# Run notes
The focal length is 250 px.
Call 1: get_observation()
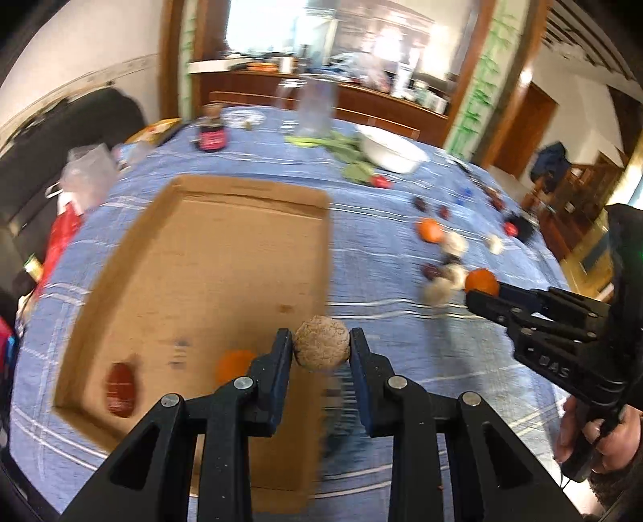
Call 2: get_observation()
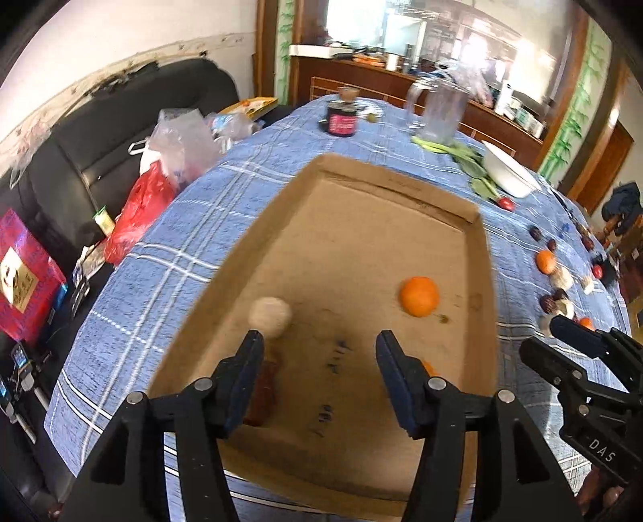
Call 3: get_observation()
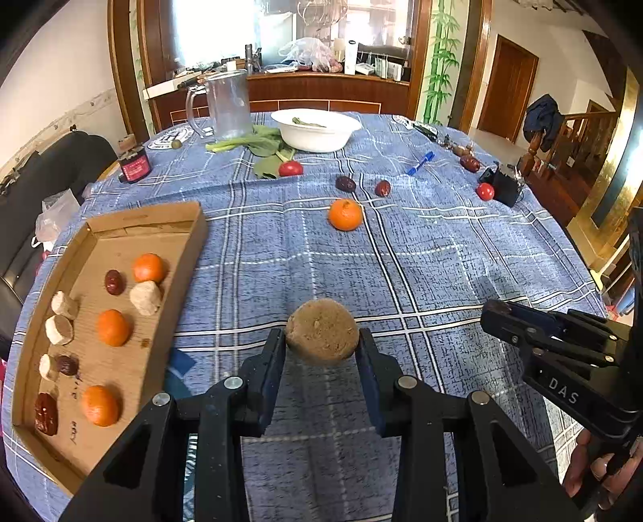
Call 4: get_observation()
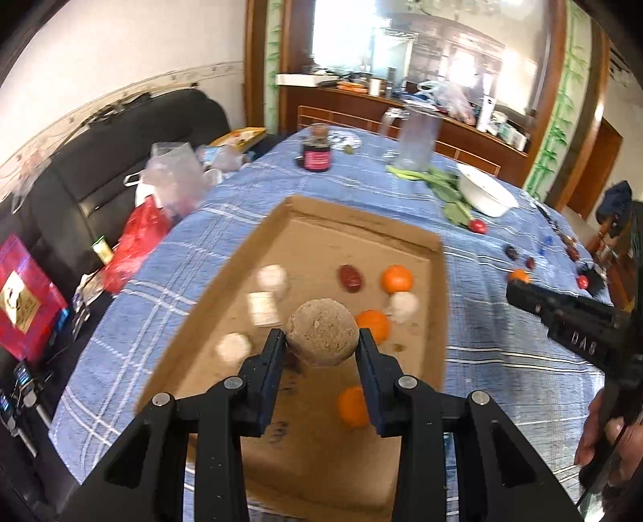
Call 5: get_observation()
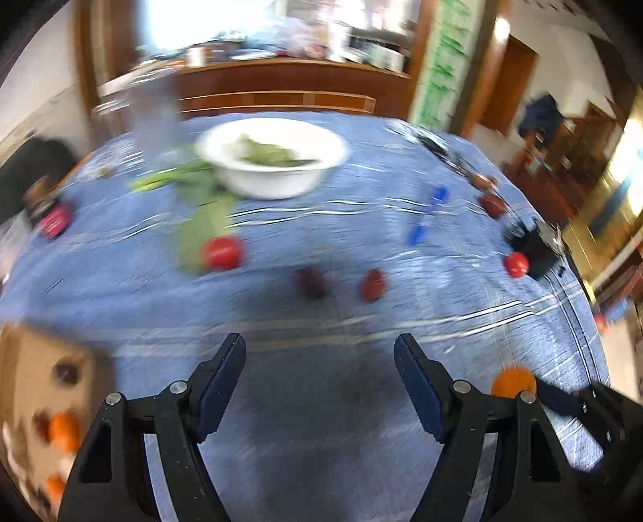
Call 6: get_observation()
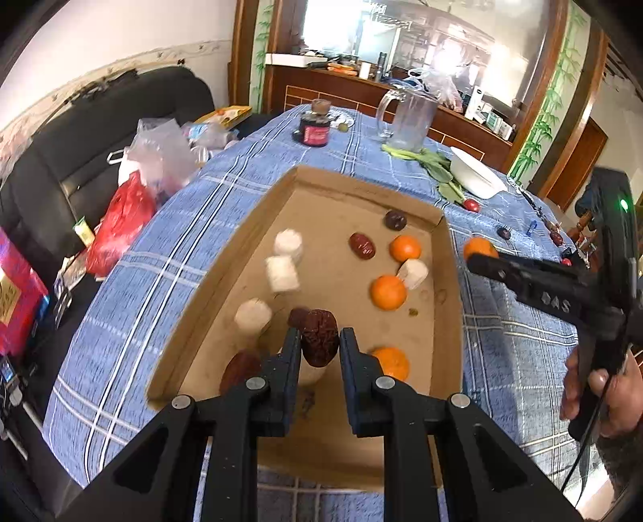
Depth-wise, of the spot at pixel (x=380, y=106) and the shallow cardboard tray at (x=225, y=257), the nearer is the shallow cardboard tray at (x=225, y=257).
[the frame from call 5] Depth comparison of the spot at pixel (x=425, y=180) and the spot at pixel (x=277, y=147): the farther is the spot at pixel (x=425, y=180).
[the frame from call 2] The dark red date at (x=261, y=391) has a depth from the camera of 13.1 centimeters.
